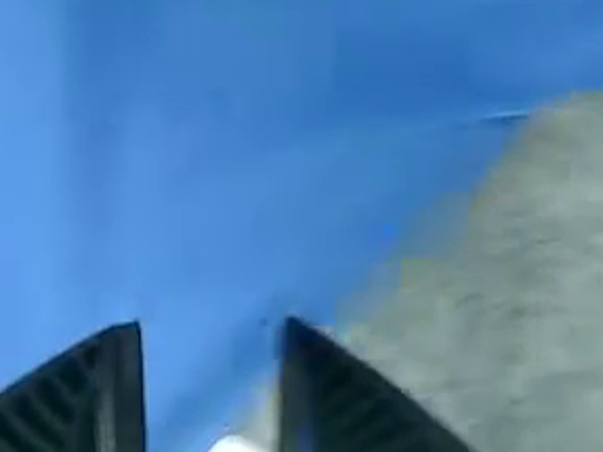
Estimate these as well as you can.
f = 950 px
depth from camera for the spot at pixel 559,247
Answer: ~21.9 cm
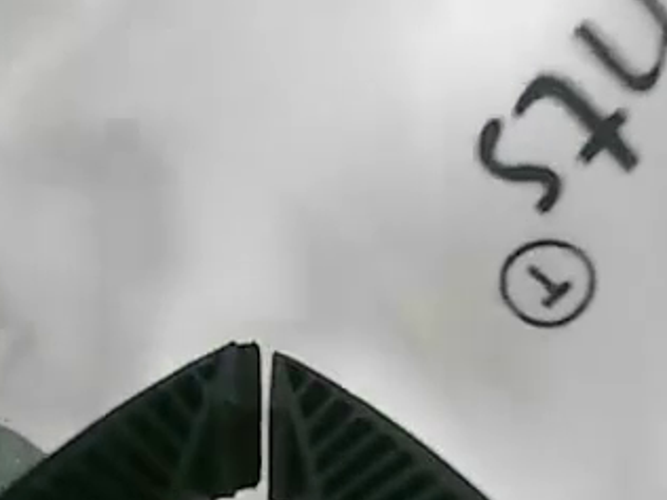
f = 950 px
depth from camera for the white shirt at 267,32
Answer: ~14.0 cm
